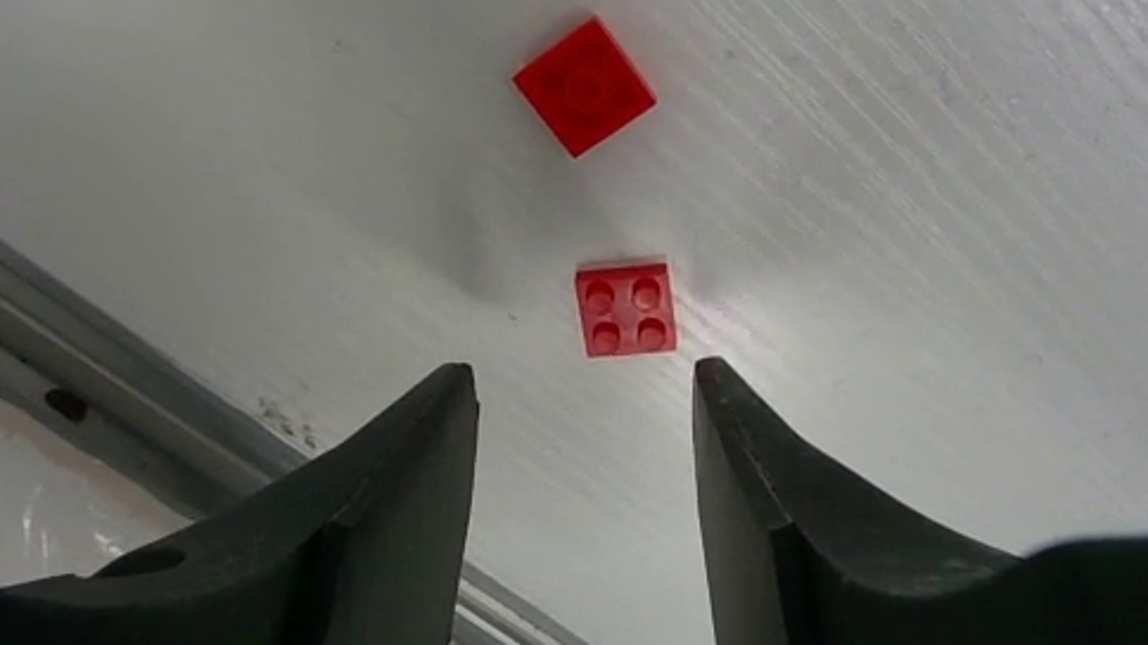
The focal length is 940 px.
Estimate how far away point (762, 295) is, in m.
0.16
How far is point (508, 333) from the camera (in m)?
0.17
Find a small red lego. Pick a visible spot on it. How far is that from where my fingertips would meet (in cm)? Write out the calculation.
Where the fingertips would meet: at (583, 381), depth: about 14.9 cm
Small red lego: at (582, 86), depth: about 14.4 cm
Forward = object depth - fingertip depth = 14.4 - 14.9 = -0.5 cm
Right of the fingertips: about 0.0 cm
Down from the fingertips: about -4.6 cm
Total distance = sqrt(forward^2 + right^2 + down^2) = sqrt((-0.5)^2 + 0.0^2 + (-4.6)^2) = 4.6 cm
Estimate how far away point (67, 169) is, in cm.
15.8
